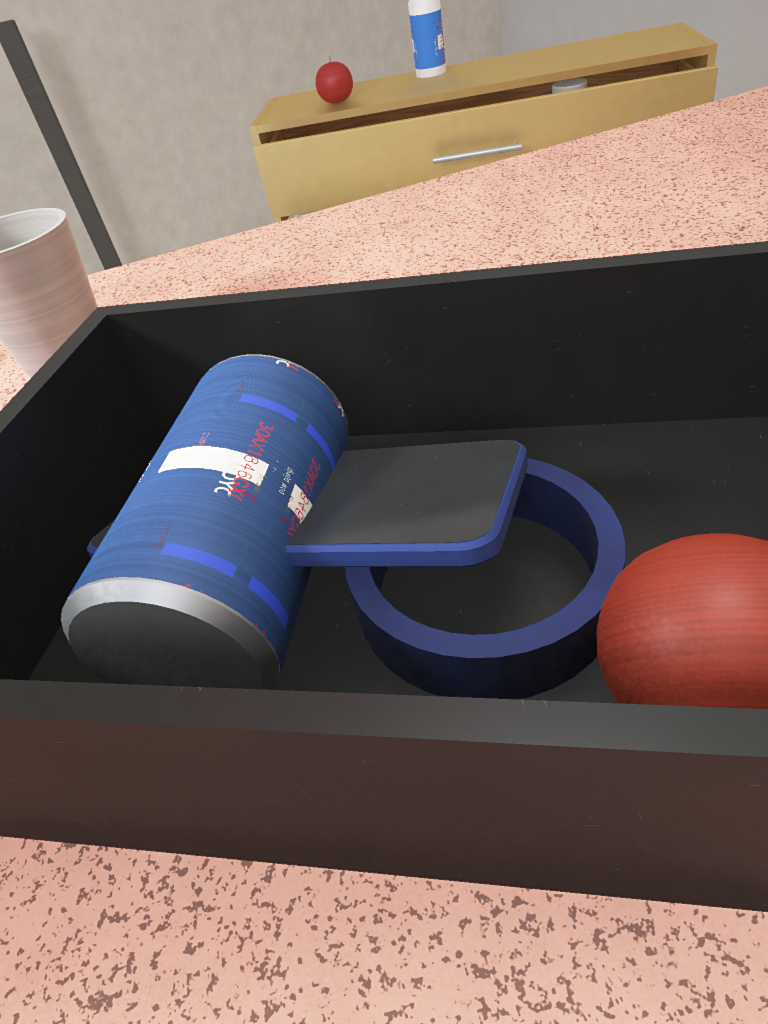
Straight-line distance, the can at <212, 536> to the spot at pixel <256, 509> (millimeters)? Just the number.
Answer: 19
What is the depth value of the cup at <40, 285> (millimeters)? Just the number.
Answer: 360
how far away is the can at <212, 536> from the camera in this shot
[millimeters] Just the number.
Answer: 193
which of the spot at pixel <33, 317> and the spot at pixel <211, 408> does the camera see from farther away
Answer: spot at pixel <33, 317>
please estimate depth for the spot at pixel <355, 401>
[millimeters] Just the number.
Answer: 309
